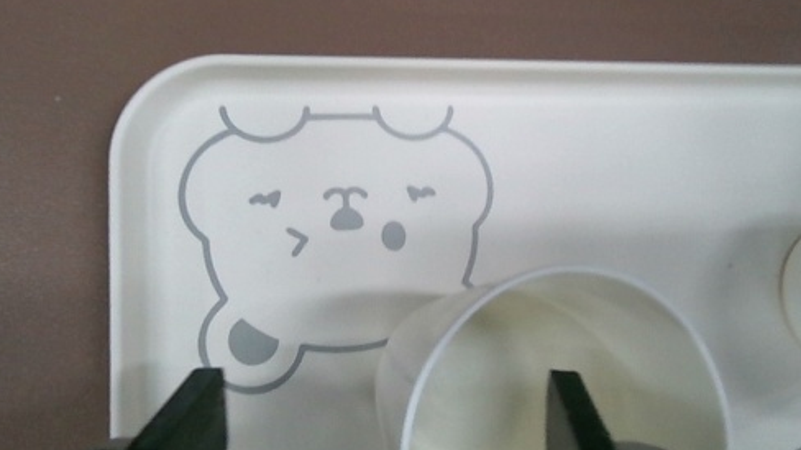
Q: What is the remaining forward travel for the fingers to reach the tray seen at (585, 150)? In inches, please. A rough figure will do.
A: 3 inches
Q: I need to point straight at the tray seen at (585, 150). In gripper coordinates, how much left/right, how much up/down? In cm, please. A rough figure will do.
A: Right by 7 centimeters, up by 6 centimeters
